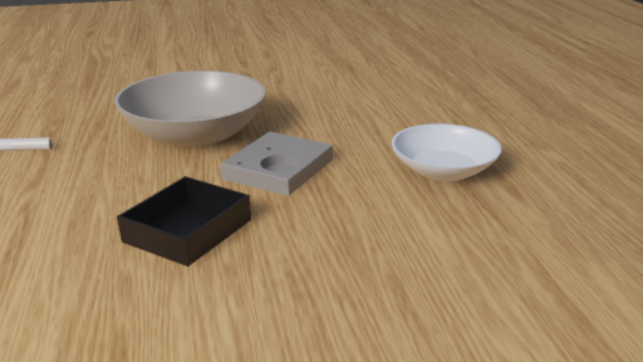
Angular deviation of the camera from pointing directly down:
63°
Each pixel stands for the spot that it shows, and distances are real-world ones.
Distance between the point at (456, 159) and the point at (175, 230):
23.7 cm
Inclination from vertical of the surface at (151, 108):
44°
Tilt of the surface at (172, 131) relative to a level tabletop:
60°
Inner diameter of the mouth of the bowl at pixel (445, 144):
8.2 cm
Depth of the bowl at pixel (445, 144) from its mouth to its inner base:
1.7 cm
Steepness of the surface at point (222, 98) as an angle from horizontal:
48°
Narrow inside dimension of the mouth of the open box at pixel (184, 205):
5.5 cm
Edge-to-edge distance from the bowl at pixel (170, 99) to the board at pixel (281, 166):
2.0 cm
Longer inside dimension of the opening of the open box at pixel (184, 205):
6.5 cm
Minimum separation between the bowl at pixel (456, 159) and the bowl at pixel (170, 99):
12.1 cm
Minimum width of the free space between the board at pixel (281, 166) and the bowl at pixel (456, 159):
5.0 cm
